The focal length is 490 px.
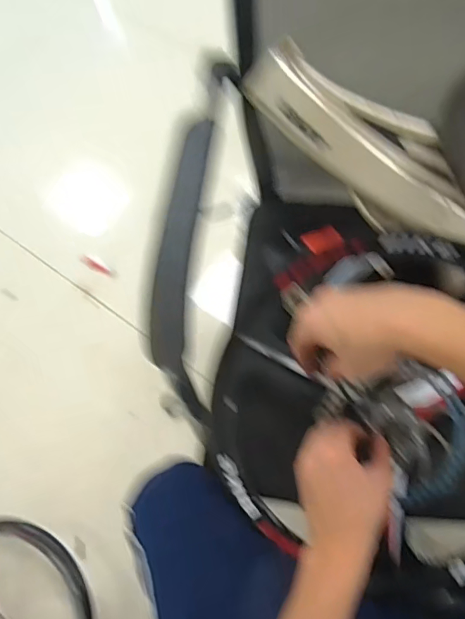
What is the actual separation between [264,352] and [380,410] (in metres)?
0.145

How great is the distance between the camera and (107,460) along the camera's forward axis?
3.606ft

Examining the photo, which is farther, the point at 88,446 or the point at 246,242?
the point at 88,446

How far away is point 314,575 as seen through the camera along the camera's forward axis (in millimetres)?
388

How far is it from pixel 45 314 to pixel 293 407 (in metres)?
0.877

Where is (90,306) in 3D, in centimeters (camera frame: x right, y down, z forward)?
(-34.2, -0.5, 125.8)

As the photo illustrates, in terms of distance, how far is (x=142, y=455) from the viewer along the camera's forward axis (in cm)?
110.5

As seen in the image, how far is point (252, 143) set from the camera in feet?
2.303

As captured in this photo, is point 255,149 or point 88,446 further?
point 88,446

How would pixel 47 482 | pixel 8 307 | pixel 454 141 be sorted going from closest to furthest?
1. pixel 454 141
2. pixel 47 482
3. pixel 8 307

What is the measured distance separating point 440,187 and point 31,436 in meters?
0.968

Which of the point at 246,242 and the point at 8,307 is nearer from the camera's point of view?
the point at 246,242

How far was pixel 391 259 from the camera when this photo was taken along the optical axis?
59.4 cm

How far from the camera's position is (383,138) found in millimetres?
554

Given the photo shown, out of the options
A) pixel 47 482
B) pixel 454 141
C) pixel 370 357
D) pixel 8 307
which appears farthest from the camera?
pixel 8 307

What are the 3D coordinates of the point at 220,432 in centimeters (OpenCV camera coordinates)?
(-1.3, 14.6, 57.8)

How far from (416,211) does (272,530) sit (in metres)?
0.412

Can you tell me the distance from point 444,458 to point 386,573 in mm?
170

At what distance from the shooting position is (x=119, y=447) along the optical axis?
111.1 centimetres

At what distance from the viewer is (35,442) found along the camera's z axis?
1.103 metres

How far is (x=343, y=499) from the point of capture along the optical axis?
0.402 meters

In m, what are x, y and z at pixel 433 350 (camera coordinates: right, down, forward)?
(0.141, 0.029, 0.329)

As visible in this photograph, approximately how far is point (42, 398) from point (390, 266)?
863 mm
